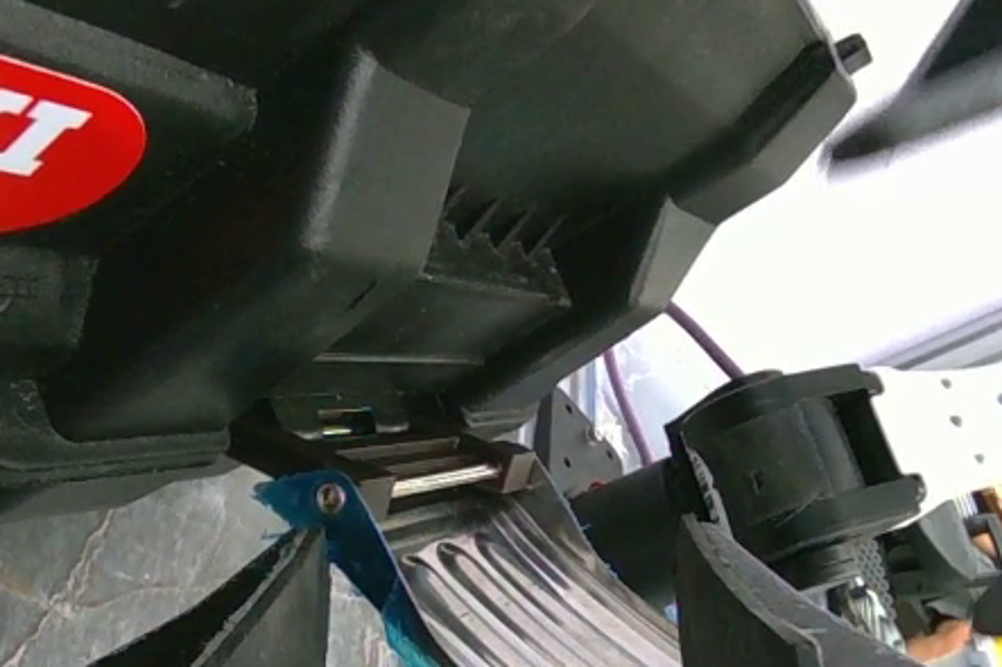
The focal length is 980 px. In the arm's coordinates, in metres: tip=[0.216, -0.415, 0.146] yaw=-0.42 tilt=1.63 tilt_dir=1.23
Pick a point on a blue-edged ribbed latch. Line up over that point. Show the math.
Blue-edged ribbed latch: pixel (541, 659)
Where the gripper would land: (442, 575)
Error right in the picture ≈ 0.016 m
Error up in the picture ≈ -0.009 m
Picture right, in the arm's axes = (cos(yaw), sin(yaw)) = (cos(-0.42), sin(-0.42)) = (0.913, -0.408)
Picture up, in the arm's axes = (-sin(yaw), cos(yaw)) = (0.408, 0.913)
Move = error right · picture right + error up · picture up = 0.016 · (0.913, -0.408) + (-0.009) · (0.408, 0.913) = (0.011, -0.015) m
Target = tip + move = (0.216, -0.415) + (0.011, -0.015) = (0.227, -0.430) m
Length of the move = √(0.011² + (-0.015)²) = 0.019 m
Lined up before the move (within 0.02 m)? 0.019 < 0.02, so yes
